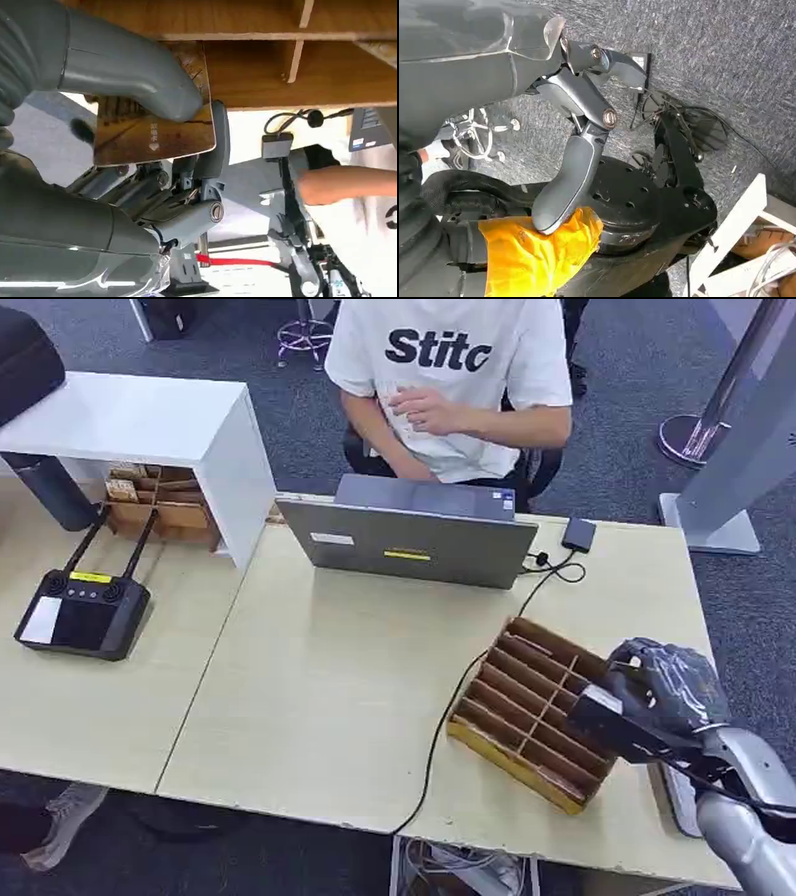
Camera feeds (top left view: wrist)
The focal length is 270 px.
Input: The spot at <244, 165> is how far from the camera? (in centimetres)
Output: Roughly 280.6cm
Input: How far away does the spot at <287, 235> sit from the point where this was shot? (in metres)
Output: Roughly 1.852m
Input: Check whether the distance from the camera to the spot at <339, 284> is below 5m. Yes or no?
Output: Yes
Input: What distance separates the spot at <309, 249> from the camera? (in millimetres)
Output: Roughly 1875mm
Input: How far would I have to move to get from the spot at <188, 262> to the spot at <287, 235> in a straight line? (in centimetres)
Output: Roughly 82.8cm
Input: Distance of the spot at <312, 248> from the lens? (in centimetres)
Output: Roughly 190.2cm
